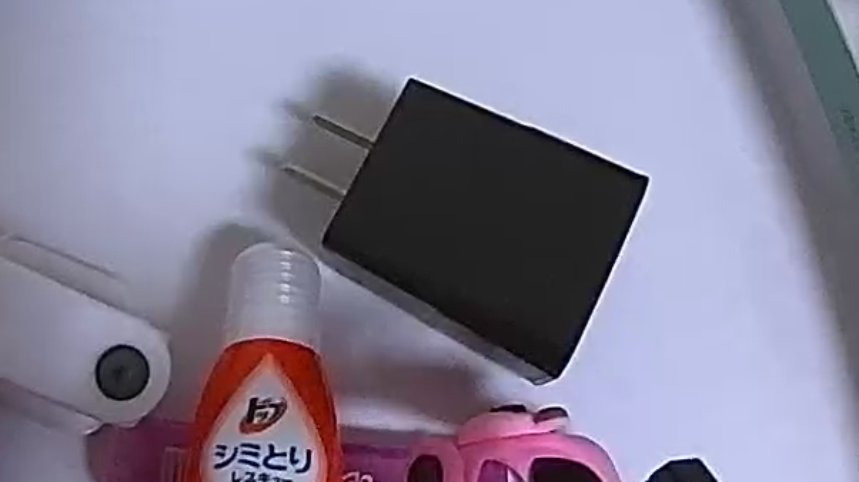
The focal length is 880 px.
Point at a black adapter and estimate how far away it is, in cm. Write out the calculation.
Pixel: (478, 221)
Edges: (355, 174), (604, 285)
Size in pixels = sqrt((604 - 355)^2 + (285 - 174)^2) = 273 px
Real size: about 5.0 cm
Depth = focal length * real size / size in pixels = 880 * 5.0 / 273 = 16.1 cm
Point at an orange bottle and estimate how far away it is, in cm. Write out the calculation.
Pixel: (264, 439)
Edges: (191, 441), (338, 447)
Size in pixels = sqrt((338 - 191)^2 + (447 - 441)^2) = 147 px
Real size: about 2.6 cm
Depth = focal length * real size / size in pixels = 880 * 2.6 / 147 = 15.6 cm
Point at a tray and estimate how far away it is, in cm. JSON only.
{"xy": [82, 47], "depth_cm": 20.1}
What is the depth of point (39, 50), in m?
0.201
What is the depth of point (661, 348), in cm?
17.9
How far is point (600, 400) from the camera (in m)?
0.178
